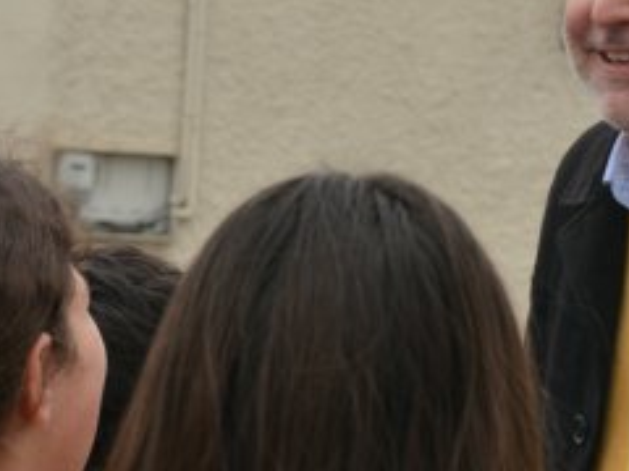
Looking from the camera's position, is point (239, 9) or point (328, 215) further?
point (239, 9)

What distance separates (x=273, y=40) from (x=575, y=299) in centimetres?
972

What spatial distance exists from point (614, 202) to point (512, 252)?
1004 cm

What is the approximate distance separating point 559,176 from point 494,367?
164cm

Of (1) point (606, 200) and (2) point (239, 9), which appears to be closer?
(1) point (606, 200)

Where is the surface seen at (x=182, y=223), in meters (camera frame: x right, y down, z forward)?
(-0.68, -0.06, 12.63)

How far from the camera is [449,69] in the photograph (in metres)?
13.0

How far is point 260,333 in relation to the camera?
5.74 feet

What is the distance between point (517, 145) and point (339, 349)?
450 inches

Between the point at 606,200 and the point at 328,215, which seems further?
the point at 606,200

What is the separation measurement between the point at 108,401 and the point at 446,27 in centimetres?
1007

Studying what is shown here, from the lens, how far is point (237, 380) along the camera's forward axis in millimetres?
1754

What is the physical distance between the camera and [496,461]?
1770 millimetres

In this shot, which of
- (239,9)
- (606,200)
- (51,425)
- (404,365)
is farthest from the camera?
(239,9)

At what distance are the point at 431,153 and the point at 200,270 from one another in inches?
441

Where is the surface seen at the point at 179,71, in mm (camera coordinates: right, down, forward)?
(-699, -853, 12650)

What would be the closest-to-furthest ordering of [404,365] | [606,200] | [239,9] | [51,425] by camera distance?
1. [404,365]
2. [51,425]
3. [606,200]
4. [239,9]

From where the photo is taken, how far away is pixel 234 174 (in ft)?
41.9

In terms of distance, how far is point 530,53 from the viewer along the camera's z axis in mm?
13083

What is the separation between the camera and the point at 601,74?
3.10 meters

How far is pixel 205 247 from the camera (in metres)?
1.85

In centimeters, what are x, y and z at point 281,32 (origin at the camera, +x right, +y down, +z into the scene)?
(-17, -107, 1279)

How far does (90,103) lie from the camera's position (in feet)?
41.3
